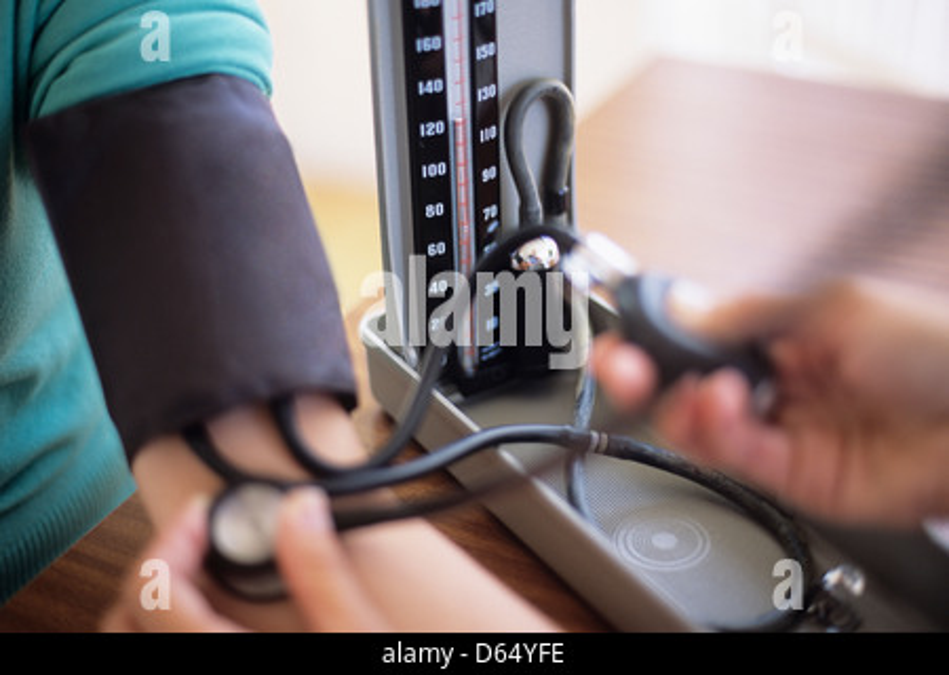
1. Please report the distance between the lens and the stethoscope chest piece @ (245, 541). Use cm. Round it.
57 cm.
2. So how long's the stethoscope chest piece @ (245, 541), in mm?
43 mm.
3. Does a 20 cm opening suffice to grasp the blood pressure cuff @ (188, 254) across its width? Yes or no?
Yes.
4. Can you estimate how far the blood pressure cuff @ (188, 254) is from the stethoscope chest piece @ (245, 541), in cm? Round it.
13 cm.
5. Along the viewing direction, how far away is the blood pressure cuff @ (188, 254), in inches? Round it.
25 in.
